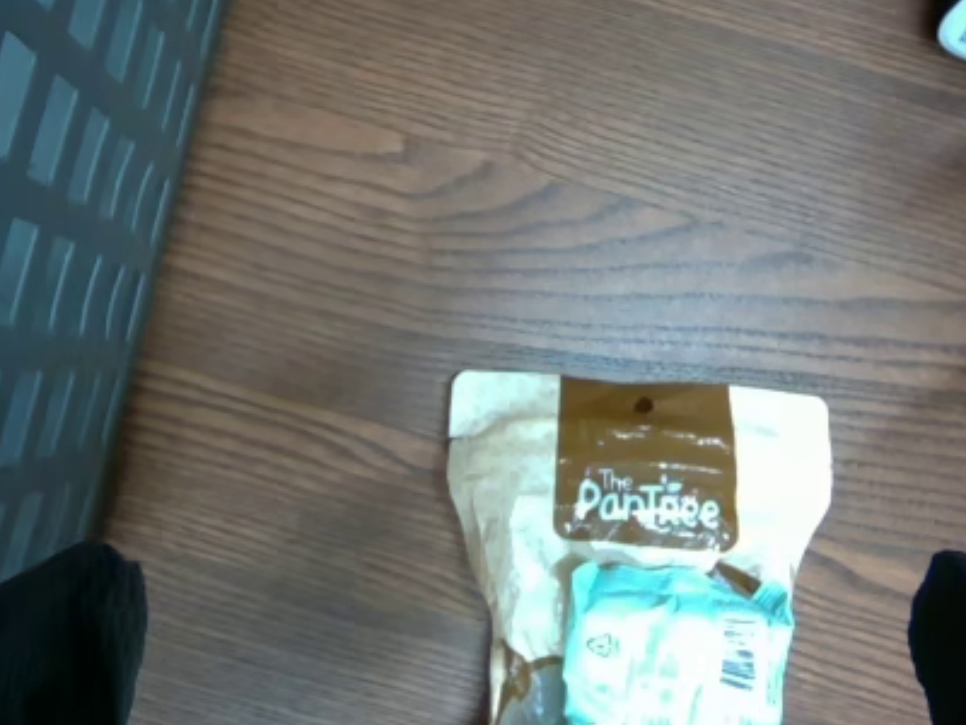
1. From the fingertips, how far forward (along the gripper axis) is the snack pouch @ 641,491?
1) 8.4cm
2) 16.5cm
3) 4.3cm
2
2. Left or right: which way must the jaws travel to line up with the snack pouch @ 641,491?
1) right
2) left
1
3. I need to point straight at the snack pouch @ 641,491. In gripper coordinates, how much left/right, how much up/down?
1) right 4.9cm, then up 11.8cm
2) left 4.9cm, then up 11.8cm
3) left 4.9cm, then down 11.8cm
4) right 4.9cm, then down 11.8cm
4
